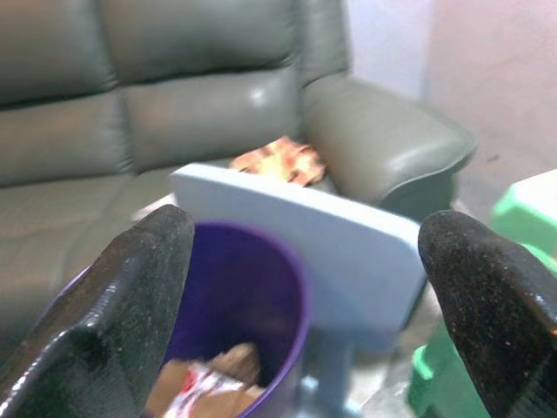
Input: how far past point (203, 371) is point (305, 118), depth-wise
Report lengths in mm. A rough figure will do.
Output: About 464 millimetres
Input: If I'm looking through this camera, how far away is point (454, 333)? Report lengths in mm. A rough figure will do.
Output: About 82 millimetres
Input: So how far away from us is point (284, 165) in this picture? Report lengths in mm. A rough figure will do.
Output: About 873 millimetres
Input: Find the real distance, not the image one, between point (454, 333) and point (305, 118). Report lengths in mm. A rough figure will do.
Output: About 950 millimetres
